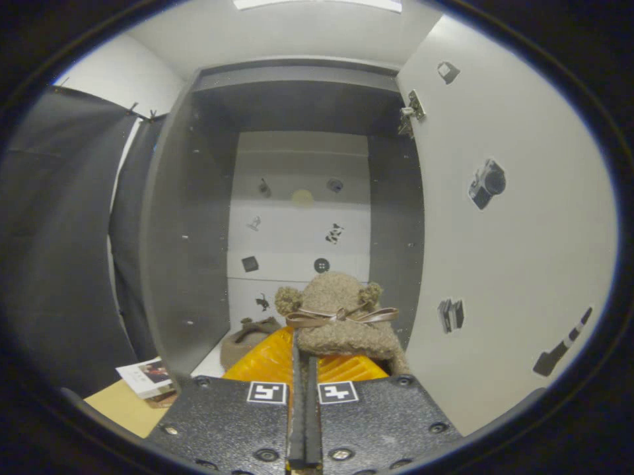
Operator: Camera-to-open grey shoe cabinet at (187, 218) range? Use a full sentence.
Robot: In this image, the depth of the open grey shoe cabinet at (187, 218) is roughly 0.298 meters.
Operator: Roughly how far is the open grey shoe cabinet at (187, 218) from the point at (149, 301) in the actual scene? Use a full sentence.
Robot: Going straight from the open grey shoe cabinet at (187, 218) to the point at (149, 301) covers 0.168 meters.
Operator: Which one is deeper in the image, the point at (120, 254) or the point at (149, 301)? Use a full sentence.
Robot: Seen from the camera, of the point at (149, 301) and the point at (120, 254) the further one is the point at (120, 254).
